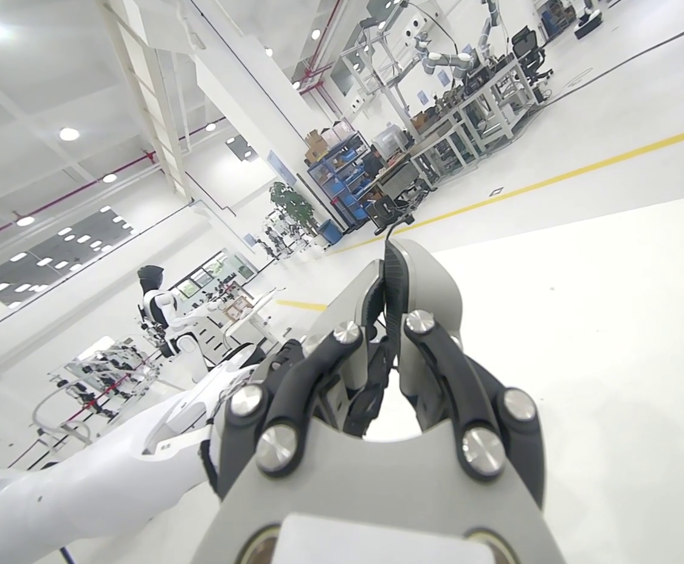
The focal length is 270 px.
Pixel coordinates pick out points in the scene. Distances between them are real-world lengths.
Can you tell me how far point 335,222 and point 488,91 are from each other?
3163mm

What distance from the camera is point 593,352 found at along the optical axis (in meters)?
0.28

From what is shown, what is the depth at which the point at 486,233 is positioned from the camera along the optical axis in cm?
205.5

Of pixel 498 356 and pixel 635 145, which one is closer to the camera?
pixel 498 356

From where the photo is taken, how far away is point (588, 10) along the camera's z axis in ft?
12.62

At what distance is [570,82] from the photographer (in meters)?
3.14

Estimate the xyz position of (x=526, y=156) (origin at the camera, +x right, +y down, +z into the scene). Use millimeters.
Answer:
(2009, -1367, 2547)

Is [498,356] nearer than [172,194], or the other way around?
[498,356]

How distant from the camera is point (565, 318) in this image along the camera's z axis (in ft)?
1.11

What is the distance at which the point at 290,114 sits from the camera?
4.74m

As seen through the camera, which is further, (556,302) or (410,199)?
(410,199)

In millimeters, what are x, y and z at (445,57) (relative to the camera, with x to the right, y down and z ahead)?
(1217, -2645, 2787)

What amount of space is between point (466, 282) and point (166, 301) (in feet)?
8.78

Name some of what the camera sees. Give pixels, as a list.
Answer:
- zip tie (389,233)

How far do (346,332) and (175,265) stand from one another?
769.4 cm

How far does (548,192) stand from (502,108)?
82.72 inches

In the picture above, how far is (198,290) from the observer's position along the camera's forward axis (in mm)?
6525

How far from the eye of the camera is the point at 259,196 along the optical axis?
693.0 centimetres
